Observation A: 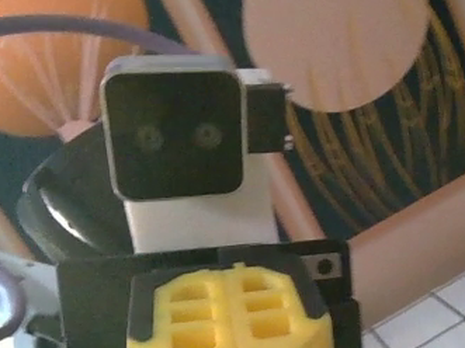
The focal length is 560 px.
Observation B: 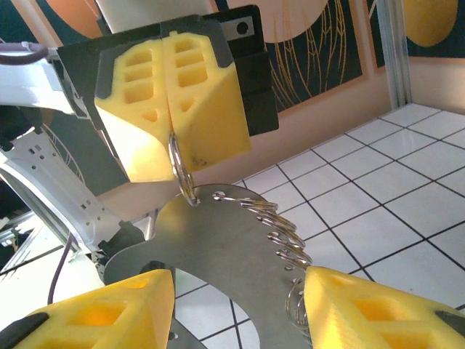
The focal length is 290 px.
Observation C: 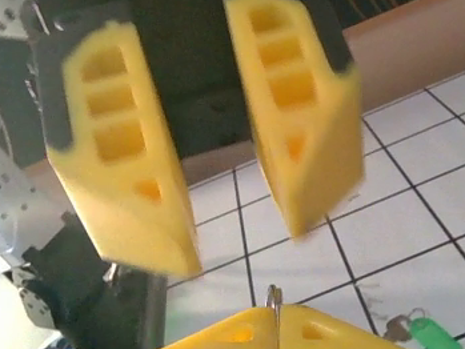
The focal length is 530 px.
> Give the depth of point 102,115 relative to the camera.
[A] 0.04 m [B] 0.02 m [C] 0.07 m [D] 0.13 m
D
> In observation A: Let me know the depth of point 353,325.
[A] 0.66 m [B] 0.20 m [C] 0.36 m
B
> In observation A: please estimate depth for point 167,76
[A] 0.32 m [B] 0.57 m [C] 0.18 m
C
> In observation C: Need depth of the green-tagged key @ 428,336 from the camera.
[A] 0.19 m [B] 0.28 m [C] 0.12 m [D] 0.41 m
D
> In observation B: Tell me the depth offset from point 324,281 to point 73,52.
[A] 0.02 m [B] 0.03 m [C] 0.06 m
C
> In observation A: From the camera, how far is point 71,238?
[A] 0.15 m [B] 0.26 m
B
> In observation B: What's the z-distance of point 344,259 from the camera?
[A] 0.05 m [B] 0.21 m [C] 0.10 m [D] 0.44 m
D
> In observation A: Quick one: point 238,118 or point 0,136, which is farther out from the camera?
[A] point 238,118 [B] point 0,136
B
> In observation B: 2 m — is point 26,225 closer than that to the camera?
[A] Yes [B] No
A
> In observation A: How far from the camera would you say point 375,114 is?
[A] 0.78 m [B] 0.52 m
A
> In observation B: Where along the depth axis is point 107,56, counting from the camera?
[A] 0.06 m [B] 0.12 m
B
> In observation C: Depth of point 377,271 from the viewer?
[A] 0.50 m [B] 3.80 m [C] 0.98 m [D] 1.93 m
A
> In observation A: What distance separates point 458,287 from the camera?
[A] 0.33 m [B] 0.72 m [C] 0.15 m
B
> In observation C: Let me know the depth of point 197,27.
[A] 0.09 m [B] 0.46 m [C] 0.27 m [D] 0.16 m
D
